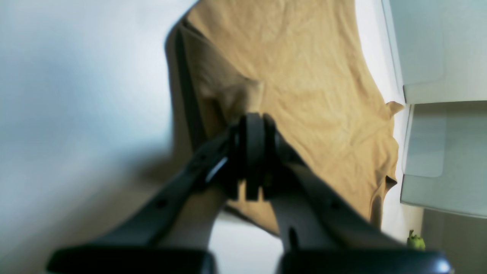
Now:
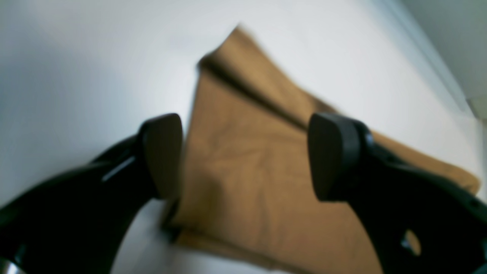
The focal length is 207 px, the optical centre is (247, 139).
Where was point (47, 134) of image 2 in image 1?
out of view
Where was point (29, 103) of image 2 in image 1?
out of view
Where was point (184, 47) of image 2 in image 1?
out of view
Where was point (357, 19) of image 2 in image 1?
out of view
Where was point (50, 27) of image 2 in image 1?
out of view
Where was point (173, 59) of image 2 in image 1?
out of view
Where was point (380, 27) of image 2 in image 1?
out of view
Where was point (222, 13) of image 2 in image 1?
out of view
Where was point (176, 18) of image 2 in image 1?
out of view
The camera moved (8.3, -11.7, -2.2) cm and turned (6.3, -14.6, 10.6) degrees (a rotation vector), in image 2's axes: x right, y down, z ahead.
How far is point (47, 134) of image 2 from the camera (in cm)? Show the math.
Match in image 1: out of view, so can't triangulate
Depth by eye ≈ 16.3 cm
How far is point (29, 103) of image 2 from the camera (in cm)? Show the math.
Match in image 1: out of view, so can't triangulate
Depth by eye ≈ 16.1 cm
